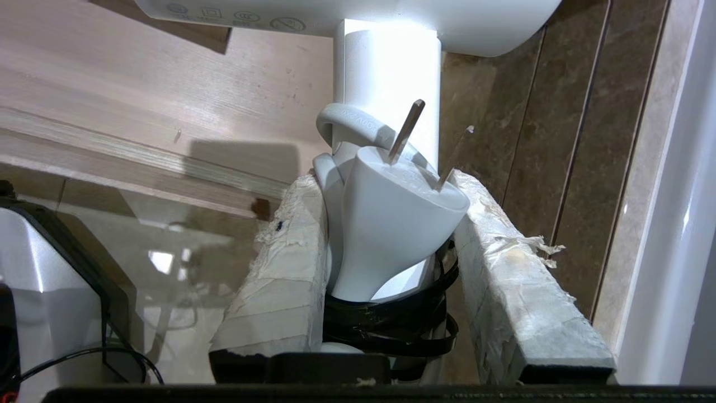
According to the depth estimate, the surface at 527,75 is 46 cm from the camera.
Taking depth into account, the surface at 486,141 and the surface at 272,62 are 31 cm apart.
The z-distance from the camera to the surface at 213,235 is 68 cm.
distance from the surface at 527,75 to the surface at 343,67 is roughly 36 cm
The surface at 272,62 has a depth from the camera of 48 cm.
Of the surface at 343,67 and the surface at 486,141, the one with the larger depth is the surface at 486,141.
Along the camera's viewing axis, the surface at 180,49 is 43 cm out.
